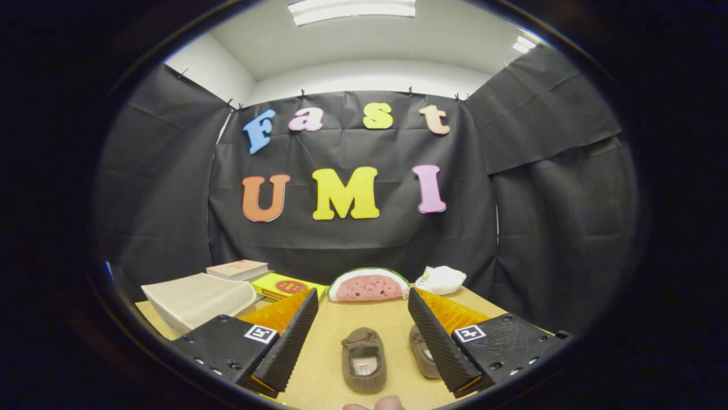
[request] Looking at this photo, what's the depth of the book at (238, 269)? (Unit: mm)
[reply] 573
[request] the yellow box at (284, 286) further from lens than the wooden table at (364, 319)
Return a boolean.
[reply] True
[request] Which one is deeper in the image, the spot at (322, 265) or the watermelon-slice plush at (368, 286)?
[reply] spot at (322, 265)
[request] Where along the depth axis is the white plush at (441, 279), counting from the camera? (Unit: mm)
[reply] 583
[request] Looking at this photo, what's the depth of the spot at (350, 108)? (Unit: mm)
[reply] 1034
[request] So how much further back is the spot at (322, 90) than the spot at (293, 291), then? (Unit: mm)
[reply] 565
[request] I need to know: is the spot at (508, 120) over 1400 mm from the camera? Return a boolean.
[reply] False
[request] Depth estimate for the spot at (327, 270), please. (Unit: mm)
[reply] 896
